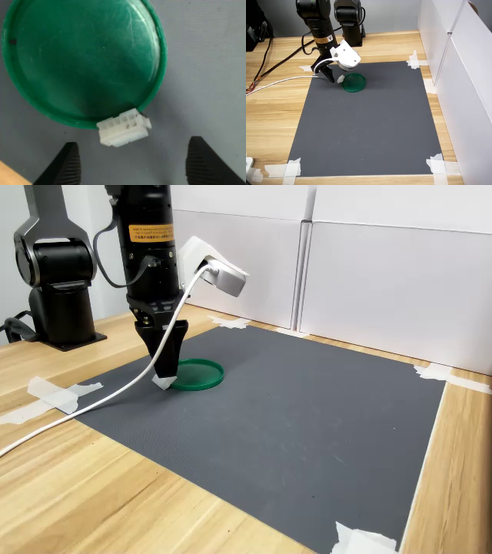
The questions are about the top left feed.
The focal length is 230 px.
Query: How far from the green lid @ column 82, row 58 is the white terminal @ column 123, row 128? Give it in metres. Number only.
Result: 0.044
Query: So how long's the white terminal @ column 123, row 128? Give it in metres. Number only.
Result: 0.033
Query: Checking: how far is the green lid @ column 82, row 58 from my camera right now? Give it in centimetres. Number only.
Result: 12.6
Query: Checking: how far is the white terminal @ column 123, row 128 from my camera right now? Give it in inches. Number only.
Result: 5.0
